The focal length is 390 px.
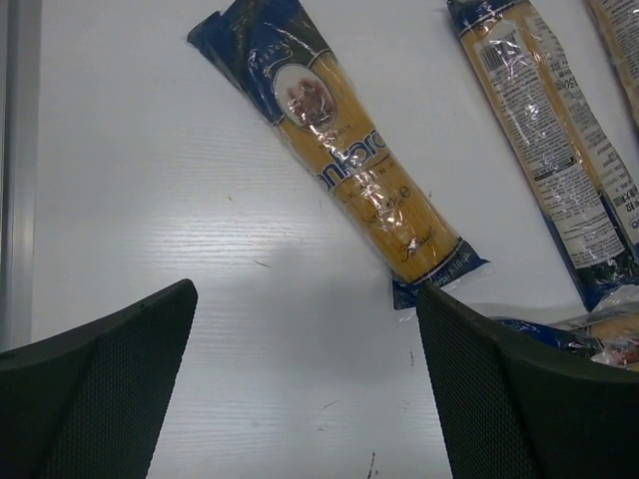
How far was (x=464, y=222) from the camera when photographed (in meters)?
0.333

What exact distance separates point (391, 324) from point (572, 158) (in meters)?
0.197

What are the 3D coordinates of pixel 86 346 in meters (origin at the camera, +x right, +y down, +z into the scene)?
(-0.050, 0.022, 0.083)

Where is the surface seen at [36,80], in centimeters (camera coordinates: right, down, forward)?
(-22.3, -12.8, 30.6)

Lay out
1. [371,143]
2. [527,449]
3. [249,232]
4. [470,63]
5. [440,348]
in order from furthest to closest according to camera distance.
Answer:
[470,63] → [249,232] → [371,143] → [440,348] → [527,449]

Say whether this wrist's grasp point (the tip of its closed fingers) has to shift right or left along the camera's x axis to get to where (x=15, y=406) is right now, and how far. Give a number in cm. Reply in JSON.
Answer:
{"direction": "left", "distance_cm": 4.3}

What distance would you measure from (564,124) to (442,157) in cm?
9.6

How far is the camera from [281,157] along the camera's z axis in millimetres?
320

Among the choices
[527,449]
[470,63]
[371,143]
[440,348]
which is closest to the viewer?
[527,449]

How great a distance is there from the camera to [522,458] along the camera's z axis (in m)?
0.072

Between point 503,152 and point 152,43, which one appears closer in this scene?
point 152,43

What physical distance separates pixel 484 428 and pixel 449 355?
0.97 inches

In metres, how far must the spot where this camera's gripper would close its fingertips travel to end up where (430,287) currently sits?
0.047

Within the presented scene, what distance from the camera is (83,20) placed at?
30.8 centimetres

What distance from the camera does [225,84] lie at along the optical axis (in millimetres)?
317

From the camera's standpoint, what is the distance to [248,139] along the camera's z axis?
317 millimetres

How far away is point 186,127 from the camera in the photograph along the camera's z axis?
0.313 meters

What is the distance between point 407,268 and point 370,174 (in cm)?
7.6

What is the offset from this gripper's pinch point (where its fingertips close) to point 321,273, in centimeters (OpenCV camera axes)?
(0.8, 0.8, 17.1)

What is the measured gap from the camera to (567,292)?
340 millimetres

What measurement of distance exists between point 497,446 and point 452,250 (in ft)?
0.749

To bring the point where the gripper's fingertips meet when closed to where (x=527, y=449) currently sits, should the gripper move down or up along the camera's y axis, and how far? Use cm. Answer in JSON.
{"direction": "down", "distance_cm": 2.0}

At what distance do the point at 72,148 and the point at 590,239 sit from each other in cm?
42.2

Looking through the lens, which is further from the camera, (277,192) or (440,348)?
(277,192)

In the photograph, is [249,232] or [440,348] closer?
[440,348]

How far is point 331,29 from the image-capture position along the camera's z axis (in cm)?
32.6

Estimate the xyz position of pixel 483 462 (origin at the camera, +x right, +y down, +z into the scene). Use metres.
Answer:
(0.037, 0.049, 0.086)
